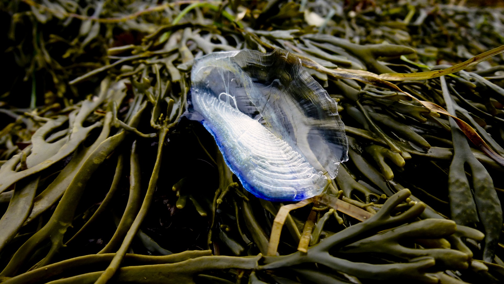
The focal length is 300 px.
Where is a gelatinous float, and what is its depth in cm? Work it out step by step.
Position in the image: (268, 122)
Edge pixels: (203, 57), (327, 183)
Span in the image = √((327 - 203)² + (183 - 57)²) = 177 px
True span ≈ 5.3 cm
Depth = focal length · true span / span in the image = 300 · 5.3 / 177 = 9.0 cm
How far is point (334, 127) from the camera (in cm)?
8.5
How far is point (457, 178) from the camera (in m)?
0.081
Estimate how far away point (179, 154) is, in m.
0.102
